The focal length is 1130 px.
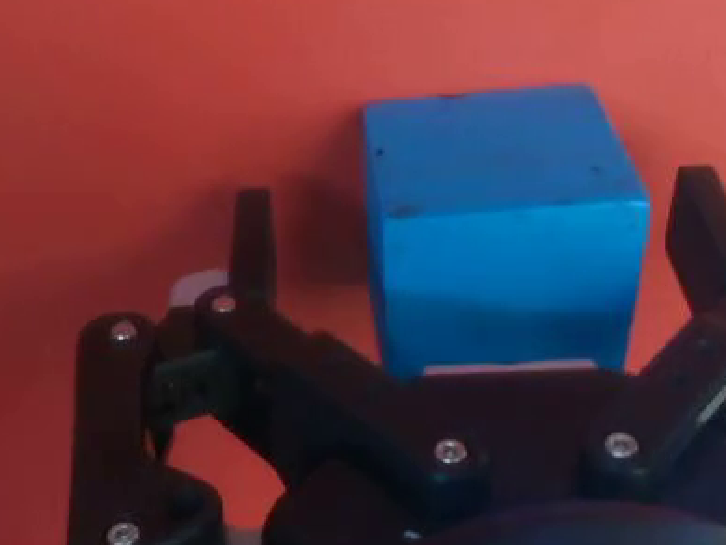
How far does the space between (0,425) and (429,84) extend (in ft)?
0.47

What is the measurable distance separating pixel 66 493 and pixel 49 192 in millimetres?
97

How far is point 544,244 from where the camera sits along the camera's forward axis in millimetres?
206

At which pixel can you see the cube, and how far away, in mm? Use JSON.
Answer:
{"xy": [503, 220], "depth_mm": 203}

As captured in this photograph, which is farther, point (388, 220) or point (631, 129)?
point (631, 129)

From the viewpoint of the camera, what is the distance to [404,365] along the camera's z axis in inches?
8.66

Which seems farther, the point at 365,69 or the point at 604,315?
the point at 365,69

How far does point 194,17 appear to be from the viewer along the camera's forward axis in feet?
0.79

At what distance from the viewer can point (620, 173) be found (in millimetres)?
210

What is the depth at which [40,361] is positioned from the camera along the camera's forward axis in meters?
0.29

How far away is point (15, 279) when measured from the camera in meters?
0.27

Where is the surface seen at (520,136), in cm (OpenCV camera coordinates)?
(3.1, -2.7, 22.9)

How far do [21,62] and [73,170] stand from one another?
27 mm

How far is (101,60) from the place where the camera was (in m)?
0.24

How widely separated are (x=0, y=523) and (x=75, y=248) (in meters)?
0.10

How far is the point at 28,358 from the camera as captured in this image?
28.5cm

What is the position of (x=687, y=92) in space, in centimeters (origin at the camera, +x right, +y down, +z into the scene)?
(7.1, -4.0, 25.9)
